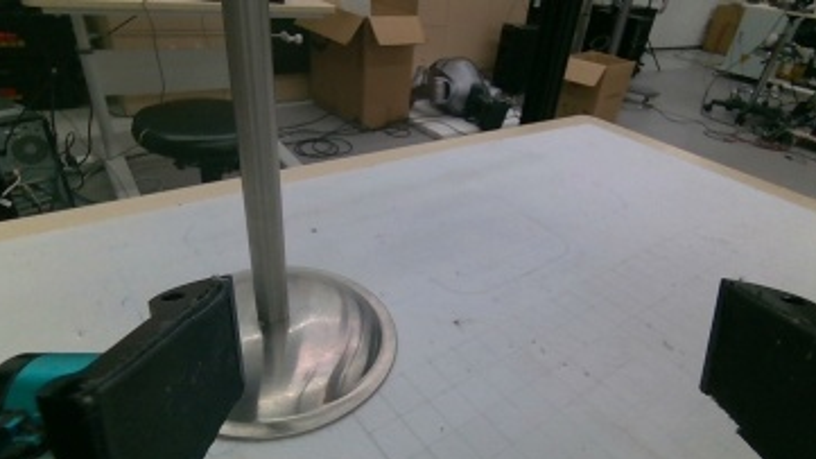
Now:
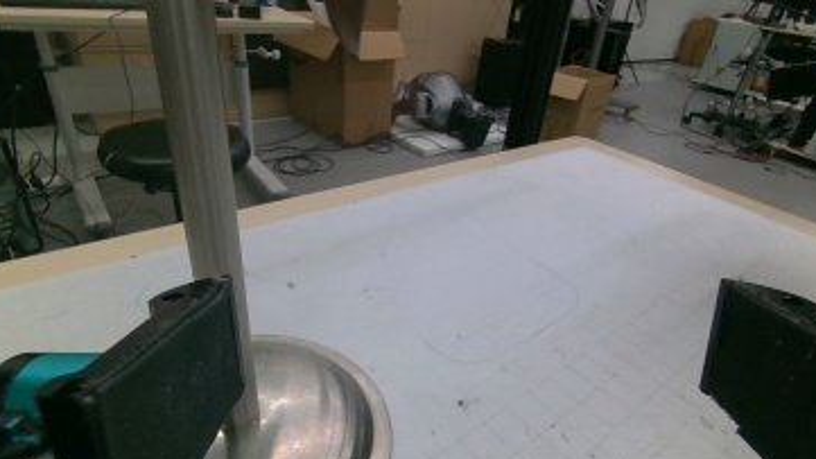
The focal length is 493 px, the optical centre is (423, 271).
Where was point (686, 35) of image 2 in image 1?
[711, 21]
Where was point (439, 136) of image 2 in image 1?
[456, 121]
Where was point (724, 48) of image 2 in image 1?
[749, 34]
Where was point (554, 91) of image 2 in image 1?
[572, 76]
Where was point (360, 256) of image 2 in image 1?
[375, 209]
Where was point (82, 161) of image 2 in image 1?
[113, 141]
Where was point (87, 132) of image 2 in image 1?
[117, 114]
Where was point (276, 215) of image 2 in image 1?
[302, 176]
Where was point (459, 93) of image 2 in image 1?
[477, 79]
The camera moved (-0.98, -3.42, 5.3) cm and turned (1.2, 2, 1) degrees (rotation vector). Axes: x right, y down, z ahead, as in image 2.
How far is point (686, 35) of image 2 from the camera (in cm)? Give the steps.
Same point in image 1: (711, 21)
Lens distortion: small
With the camera's turn undone = (711, 21) rotated by (-1.2, -2, -1) degrees = (681, 34)
Shift in x = 681 - 686 = -5 px, too small to triangulate
Depth ~ 468.2 cm
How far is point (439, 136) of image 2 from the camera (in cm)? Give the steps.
Same point in image 1: (456, 121)
Lens distortion: small
With the camera's turn undone = (456, 121) rotated by (-1.2, -2, -1) degrees = (436, 132)
Shift in y = 132 - 136 = -4 px, too small to triangulate
Depth ~ 257.3 cm
